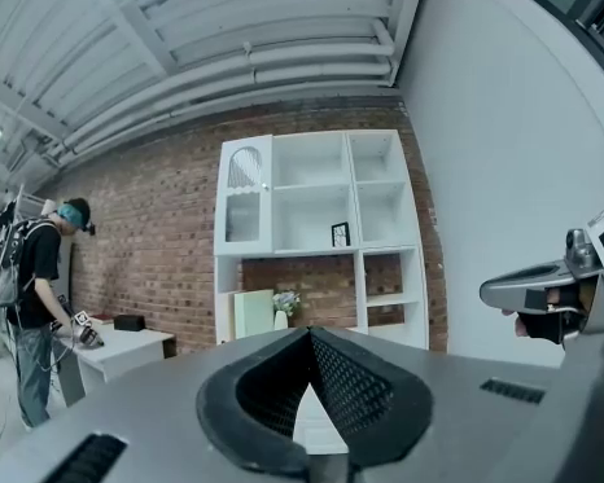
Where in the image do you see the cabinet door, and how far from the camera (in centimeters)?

(243, 200), 94.3 centimeters

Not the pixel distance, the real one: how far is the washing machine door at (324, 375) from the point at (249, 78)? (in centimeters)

The camera can't see the washing machine door from here.

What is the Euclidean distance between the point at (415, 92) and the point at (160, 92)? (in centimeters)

Best guess: 193.0 centimeters.

